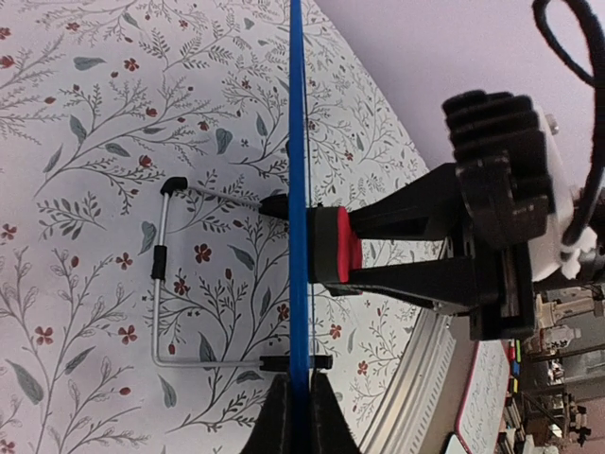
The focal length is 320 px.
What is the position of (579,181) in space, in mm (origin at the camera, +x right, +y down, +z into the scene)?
(643, -96, 545)

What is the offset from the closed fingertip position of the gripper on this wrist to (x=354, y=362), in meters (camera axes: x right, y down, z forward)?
(0.063, 0.107, 0.246)

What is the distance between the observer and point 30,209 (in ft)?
0.58

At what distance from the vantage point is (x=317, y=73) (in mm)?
480

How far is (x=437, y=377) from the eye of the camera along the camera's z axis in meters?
0.45

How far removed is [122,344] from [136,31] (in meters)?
0.31

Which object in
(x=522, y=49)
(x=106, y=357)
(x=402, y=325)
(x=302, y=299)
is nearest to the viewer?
(x=302, y=299)

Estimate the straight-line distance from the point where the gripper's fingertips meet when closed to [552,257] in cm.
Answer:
10.2

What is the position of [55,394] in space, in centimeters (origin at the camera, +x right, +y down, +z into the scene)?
(-16.2, 11.4, 15.0)

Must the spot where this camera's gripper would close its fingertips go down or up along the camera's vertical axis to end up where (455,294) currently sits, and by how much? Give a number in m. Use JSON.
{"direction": "up", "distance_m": 0.020}

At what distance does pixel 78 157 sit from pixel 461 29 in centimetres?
67.0

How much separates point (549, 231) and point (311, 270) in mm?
103

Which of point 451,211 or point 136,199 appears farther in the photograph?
point 136,199

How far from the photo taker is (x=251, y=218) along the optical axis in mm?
310

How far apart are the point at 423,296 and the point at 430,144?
2.071ft

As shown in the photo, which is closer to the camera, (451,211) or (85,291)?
(451,211)

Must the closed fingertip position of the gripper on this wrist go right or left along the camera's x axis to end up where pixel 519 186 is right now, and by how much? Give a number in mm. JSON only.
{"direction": "right", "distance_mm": 52}

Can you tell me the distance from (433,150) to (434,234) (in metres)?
0.58

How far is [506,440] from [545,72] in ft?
2.82

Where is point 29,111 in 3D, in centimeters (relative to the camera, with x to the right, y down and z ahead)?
(-21.8, -9.0, 18.6)

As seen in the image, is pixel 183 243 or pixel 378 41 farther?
pixel 378 41

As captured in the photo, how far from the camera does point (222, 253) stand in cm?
27.6

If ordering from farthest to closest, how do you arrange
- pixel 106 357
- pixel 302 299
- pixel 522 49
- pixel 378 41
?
pixel 378 41, pixel 522 49, pixel 106 357, pixel 302 299

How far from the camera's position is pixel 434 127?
0.65 metres

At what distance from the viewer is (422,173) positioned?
24.69 inches

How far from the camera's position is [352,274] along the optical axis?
6.20 inches

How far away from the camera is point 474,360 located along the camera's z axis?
555 mm
